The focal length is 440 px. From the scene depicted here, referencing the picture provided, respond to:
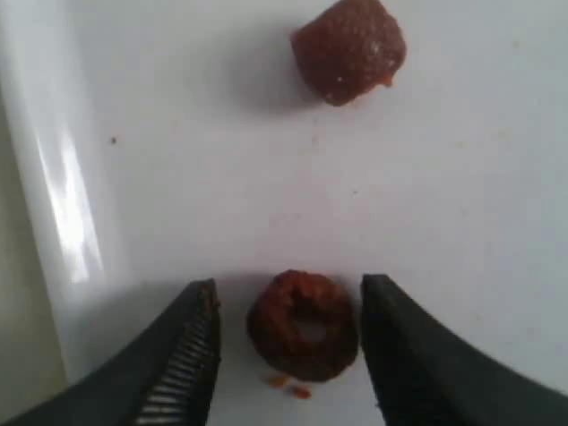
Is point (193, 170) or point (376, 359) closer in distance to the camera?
point (376, 359)

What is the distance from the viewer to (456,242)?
0.130 metres

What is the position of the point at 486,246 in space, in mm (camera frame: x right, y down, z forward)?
(59, 10, 130)

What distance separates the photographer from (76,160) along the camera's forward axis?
0.126m

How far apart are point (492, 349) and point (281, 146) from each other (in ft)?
0.283

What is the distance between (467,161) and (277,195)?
0.056 m

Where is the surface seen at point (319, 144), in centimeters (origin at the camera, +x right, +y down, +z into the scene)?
(1.0, -2.0, 12.7)

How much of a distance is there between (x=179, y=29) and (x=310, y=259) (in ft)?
0.250

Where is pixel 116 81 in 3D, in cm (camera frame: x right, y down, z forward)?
(-4.8, -3.8, 12.6)

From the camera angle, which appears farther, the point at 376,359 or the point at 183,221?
the point at 183,221

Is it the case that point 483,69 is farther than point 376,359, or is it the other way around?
point 483,69

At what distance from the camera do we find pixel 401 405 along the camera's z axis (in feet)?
0.267

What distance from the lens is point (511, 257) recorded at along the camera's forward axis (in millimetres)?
131

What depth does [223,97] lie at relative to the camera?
12.6 cm

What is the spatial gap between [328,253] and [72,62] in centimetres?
9.2

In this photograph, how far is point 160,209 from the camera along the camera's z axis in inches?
5.10

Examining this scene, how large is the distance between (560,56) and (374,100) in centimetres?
5.4

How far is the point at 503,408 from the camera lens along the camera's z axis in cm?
6.2

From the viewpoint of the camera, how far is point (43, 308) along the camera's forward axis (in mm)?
134

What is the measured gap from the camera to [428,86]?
4.96 inches

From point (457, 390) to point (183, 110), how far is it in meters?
0.098
